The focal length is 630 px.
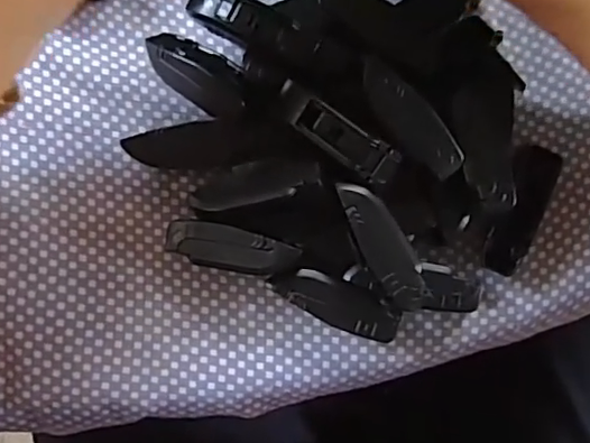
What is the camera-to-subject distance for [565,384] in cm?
43.7

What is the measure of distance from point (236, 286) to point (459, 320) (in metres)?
0.095

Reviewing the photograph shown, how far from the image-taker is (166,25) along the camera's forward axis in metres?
0.272

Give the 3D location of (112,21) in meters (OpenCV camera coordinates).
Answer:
(-0.079, -0.087, 0.272)

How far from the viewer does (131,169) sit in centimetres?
26.8

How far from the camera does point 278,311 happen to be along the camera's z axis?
26.5cm

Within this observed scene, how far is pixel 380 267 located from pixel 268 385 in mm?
74

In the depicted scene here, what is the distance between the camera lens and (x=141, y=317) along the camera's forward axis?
0.867ft

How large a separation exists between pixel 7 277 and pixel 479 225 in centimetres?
19.7

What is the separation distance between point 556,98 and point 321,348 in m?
0.150

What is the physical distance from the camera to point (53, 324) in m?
0.261

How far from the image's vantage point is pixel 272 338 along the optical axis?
0.265 meters

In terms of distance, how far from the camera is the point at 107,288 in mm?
264

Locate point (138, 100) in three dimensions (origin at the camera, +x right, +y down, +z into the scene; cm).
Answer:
(-6.6, -5.2, 26.6)

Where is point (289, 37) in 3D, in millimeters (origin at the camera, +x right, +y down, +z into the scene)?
(-2, -71, 241)

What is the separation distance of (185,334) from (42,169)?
0.092 meters

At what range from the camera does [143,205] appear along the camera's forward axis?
0.877 feet
